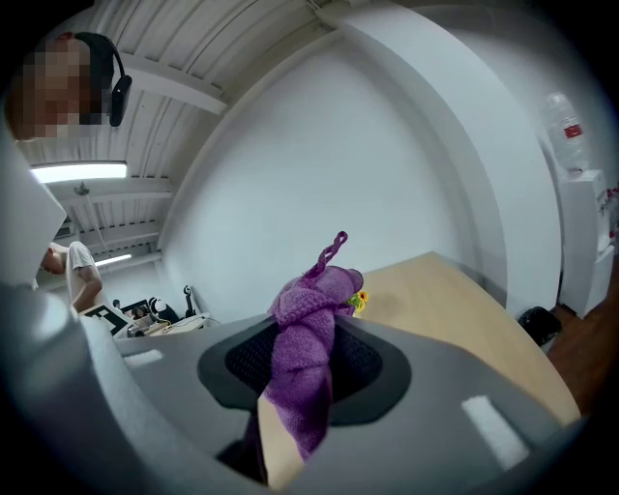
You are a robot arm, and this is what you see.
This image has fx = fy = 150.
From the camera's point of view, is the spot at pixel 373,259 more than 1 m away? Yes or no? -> no
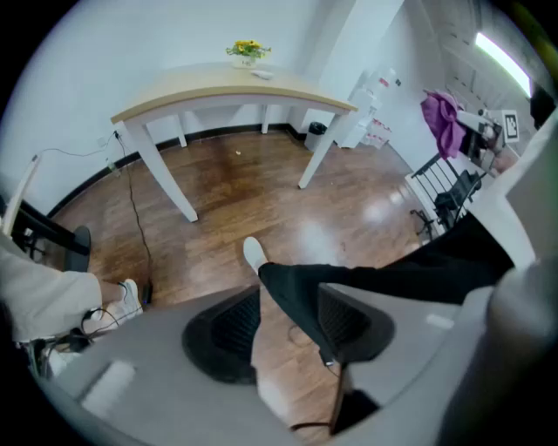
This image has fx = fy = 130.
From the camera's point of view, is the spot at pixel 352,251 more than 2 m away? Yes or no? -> no
